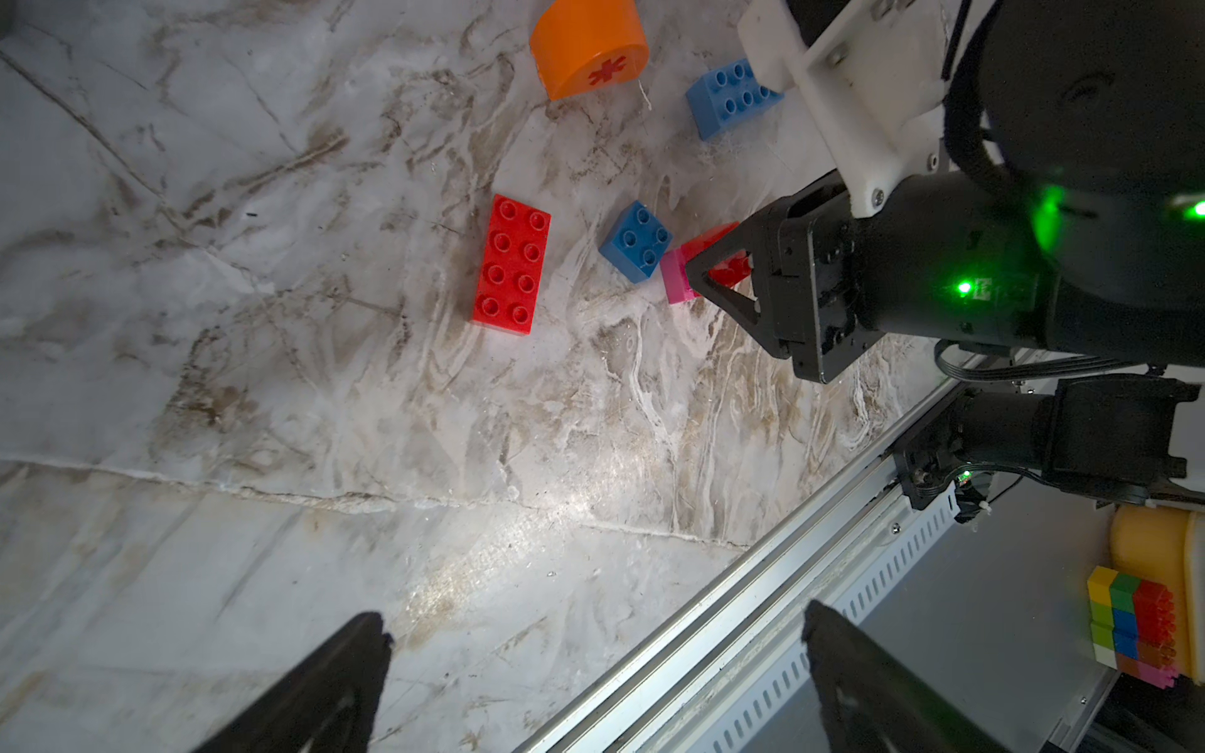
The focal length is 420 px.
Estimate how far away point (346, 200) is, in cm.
21.1
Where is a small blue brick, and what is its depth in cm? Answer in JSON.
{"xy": [725, 98], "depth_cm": 27.2}
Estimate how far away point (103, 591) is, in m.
0.182
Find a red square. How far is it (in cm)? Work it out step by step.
Position in the image: (516, 239)
Opposite edges: (500, 329), (523, 204)
Size in pixels = √((523 - 500)² + (329 - 204)²) = 127 px
Actual size ≈ 6.4 cm
Depth = focal length · actual size / size in pixels = 420 · 6.4 / 127 = 21.2 cm
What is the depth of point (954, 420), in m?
0.405
